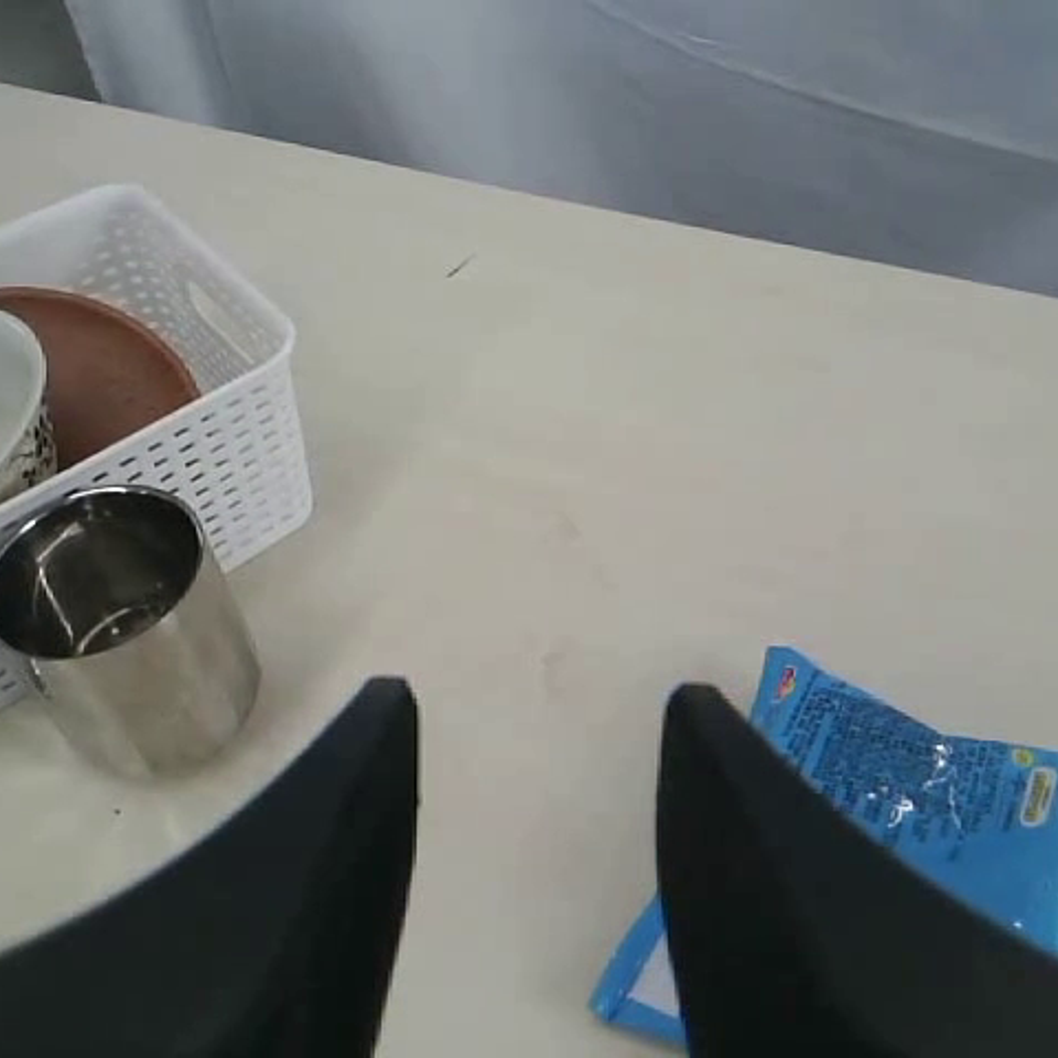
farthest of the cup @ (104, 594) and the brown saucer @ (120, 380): brown saucer
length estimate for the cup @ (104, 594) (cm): 9.4
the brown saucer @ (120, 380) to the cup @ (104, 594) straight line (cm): 12.1
